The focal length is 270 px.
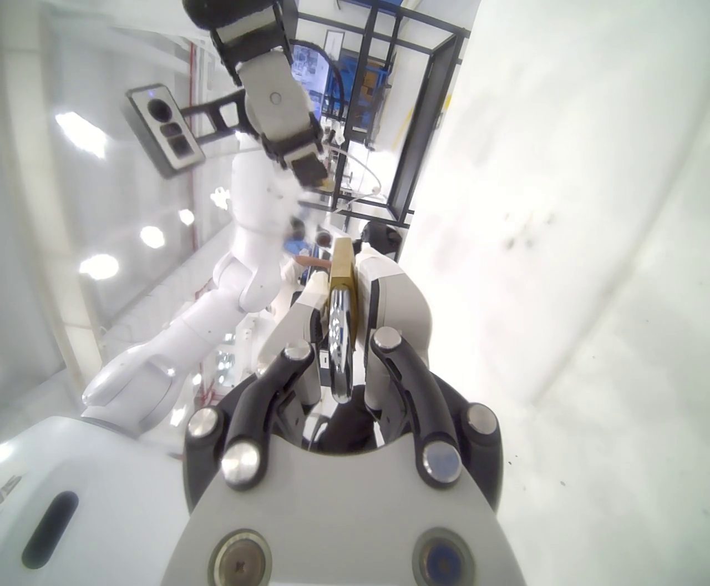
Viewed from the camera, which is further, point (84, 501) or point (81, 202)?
point (81, 202)

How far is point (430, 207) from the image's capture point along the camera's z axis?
491mm

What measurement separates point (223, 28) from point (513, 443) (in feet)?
1.252

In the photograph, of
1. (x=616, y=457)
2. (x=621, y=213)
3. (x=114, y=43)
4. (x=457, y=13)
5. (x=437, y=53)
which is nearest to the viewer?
(x=616, y=457)

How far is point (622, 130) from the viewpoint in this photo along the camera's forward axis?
0.170 metres

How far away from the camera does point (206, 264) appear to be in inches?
209.51

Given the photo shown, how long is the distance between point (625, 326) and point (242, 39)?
1.019 ft

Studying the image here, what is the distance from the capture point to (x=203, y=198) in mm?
5183

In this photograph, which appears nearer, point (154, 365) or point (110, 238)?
point (154, 365)

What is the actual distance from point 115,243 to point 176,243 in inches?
47.73

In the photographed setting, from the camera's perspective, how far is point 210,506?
0.168ft

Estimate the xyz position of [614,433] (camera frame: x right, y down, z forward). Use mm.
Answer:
(163, 94, 149)

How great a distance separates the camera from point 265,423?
0.066 meters

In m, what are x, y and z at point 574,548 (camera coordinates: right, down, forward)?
(0.148, 0.176, 0.151)

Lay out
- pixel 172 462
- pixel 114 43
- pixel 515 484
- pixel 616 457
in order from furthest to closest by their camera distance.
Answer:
pixel 114 43, pixel 172 462, pixel 515 484, pixel 616 457

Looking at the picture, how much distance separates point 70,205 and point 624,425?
4.595 metres

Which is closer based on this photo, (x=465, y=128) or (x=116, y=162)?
(x=465, y=128)

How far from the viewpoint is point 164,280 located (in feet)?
15.510

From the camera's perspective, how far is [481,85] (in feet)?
1.212

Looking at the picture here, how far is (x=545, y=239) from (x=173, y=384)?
53.9 centimetres

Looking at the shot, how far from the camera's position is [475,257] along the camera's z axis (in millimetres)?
324

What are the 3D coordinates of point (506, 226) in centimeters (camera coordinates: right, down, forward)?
(16.6, -5.7, 27.7)

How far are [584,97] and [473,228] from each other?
0.165 m
